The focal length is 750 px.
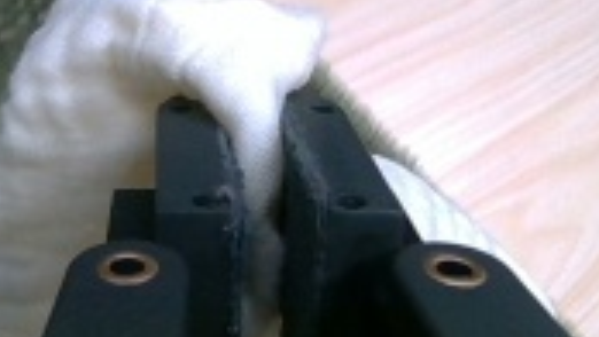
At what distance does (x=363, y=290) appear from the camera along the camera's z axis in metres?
0.08

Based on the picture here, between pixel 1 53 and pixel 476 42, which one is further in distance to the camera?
pixel 476 42

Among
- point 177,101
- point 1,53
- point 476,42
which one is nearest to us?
point 177,101

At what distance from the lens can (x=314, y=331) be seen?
8.4cm

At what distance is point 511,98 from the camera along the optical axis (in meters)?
0.40

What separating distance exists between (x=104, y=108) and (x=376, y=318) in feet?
0.19

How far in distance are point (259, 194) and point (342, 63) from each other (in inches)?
11.82

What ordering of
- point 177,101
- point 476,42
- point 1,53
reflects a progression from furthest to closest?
point 476,42 > point 1,53 > point 177,101

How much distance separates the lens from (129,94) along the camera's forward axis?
0.377 feet

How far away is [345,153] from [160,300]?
0.04 m

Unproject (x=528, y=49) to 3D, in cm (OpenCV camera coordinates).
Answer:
(12.2, -6.6, 42.6)

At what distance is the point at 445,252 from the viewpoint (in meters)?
0.08

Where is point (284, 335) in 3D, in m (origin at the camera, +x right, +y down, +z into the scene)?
(-0.002, 0.021, 0.095)

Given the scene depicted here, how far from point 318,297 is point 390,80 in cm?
31.6

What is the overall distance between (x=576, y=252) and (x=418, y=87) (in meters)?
0.10

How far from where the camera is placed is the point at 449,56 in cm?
41.1

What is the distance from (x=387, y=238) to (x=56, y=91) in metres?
0.06

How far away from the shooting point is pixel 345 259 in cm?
8.2

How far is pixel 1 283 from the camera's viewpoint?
0.412 feet

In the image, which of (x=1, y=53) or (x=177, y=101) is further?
(x=1, y=53)

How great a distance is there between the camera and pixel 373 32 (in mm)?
410

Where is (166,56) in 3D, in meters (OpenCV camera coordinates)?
(-0.020, -0.016, 0.108)
